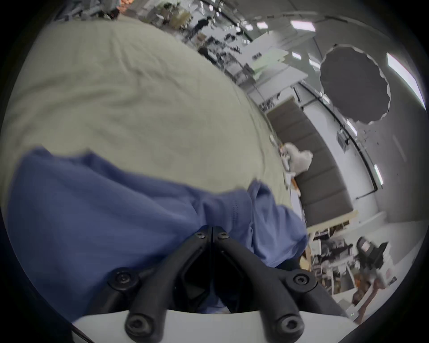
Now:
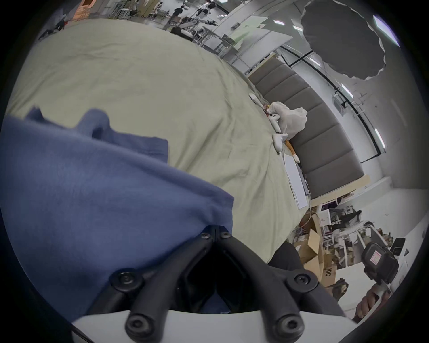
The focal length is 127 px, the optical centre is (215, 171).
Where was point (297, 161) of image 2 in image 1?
[299, 195]
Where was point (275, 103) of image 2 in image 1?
[287, 144]
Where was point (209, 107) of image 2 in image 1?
[256, 155]
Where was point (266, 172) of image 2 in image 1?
[282, 202]
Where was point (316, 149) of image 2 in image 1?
[315, 187]
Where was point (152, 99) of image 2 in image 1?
[236, 147]
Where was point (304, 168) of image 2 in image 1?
[304, 200]
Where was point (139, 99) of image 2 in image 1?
[231, 147]
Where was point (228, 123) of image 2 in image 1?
[265, 166]
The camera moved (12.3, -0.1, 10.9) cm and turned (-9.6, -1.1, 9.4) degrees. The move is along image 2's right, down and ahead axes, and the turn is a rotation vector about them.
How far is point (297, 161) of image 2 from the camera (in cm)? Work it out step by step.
In image 1: (299, 195)
Lens distortion: too large to triangulate
Estimated depth ≈ 57.7 cm
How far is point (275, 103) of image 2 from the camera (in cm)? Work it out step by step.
In image 1: (287, 144)
Lens distortion: too large to triangulate
Estimated depth ≈ 59.0 cm
